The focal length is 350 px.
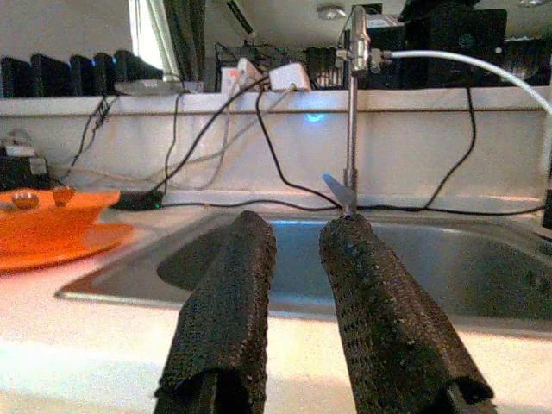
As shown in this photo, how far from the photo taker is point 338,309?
8.9cm

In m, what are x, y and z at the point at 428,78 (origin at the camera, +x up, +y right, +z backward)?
(0.245, 0.295, -0.659)

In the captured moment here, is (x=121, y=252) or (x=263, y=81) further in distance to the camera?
(x=263, y=81)

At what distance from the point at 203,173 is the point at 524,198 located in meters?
0.636

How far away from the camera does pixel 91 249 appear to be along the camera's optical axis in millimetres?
391

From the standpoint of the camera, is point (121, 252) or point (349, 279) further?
point (121, 252)

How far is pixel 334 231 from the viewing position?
0.307 ft

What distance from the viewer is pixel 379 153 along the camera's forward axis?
26.70 inches

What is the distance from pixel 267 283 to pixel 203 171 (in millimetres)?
683

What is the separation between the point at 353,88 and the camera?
0.601 metres

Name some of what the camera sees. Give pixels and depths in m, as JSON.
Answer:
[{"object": "orange plate", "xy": [61, 245], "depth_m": 0.390}]

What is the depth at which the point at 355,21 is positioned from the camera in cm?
46.9

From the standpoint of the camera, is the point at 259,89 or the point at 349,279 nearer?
the point at 349,279

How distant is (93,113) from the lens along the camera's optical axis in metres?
0.758

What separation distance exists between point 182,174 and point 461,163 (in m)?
0.565

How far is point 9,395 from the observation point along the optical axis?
223mm

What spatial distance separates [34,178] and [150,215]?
30.9cm

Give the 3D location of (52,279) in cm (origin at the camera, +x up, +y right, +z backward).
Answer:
(-7.4, -21.9, -33.4)
